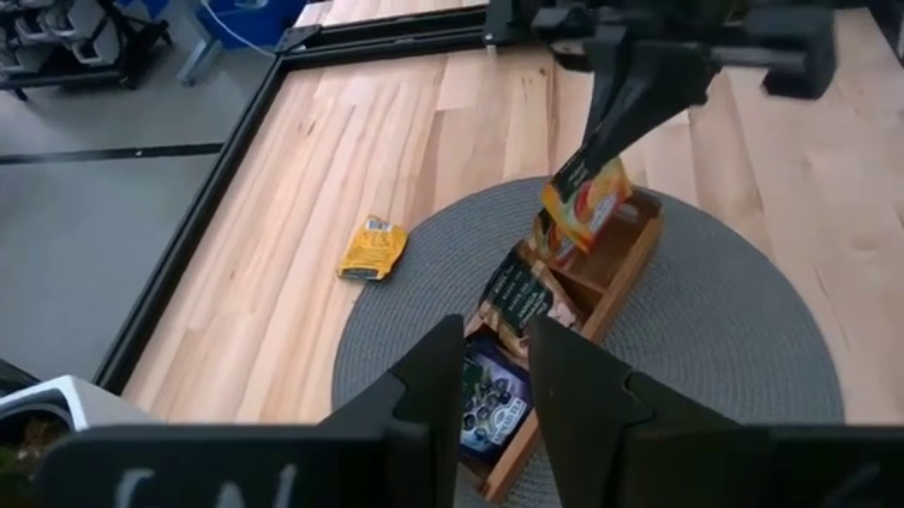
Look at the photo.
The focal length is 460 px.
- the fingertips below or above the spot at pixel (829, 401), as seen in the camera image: above
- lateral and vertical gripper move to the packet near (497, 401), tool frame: 1.6 cm right, 13.0 cm down
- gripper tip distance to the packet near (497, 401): 19.6 cm
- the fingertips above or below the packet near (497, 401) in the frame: above
